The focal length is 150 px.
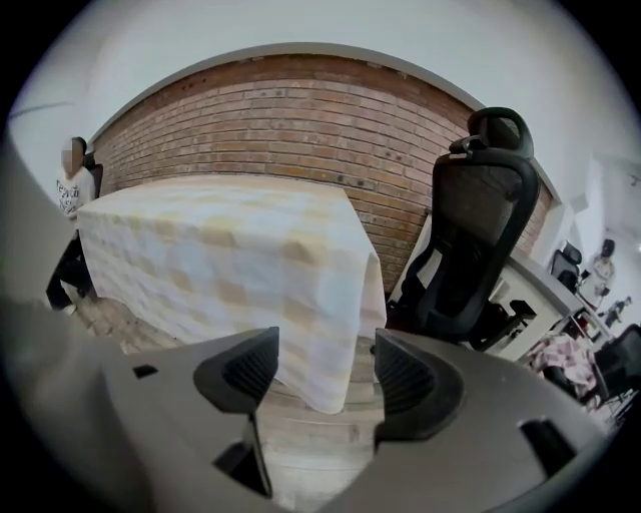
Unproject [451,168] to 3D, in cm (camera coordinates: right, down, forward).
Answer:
(45.3, -31.1, 39.1)

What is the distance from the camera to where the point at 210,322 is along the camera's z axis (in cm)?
16.2

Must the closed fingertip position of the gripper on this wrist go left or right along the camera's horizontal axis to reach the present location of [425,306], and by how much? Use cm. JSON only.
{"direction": "right", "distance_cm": 42.9}

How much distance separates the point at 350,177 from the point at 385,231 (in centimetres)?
37.6

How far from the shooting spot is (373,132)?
2.024 ft

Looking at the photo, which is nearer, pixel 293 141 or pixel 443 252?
pixel 443 252

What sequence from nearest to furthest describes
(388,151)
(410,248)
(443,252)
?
(443,252)
(388,151)
(410,248)

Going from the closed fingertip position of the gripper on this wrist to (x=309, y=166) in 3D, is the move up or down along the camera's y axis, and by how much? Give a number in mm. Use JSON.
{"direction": "up", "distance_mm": 529}

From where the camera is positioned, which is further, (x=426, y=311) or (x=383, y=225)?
(x=383, y=225)

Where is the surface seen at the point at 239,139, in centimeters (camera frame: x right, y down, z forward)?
(-46.4, -65.8, 65.9)

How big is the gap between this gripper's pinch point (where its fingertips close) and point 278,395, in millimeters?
321

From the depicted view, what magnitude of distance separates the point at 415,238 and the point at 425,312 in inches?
19.91

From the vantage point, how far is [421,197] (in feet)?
2.458

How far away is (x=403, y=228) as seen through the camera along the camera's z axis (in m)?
0.845

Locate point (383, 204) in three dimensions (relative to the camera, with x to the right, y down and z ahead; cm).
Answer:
(34.0, -29.3, 79.3)

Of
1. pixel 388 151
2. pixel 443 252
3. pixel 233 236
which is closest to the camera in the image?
pixel 233 236

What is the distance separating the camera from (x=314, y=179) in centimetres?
75.7

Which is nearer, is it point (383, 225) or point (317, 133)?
point (317, 133)

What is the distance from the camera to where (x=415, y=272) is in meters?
0.637

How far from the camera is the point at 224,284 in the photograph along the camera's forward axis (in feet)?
0.435

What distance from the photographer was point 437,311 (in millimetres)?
496

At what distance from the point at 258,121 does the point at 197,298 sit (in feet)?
3.032

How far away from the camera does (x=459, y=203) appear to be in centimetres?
40.2

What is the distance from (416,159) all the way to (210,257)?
96.4 centimetres

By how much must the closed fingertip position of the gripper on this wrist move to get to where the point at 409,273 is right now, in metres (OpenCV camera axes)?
(0.422, 0.024, 0.560)

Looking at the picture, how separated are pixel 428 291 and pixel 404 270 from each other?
46.5cm

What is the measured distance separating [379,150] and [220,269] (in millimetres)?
863
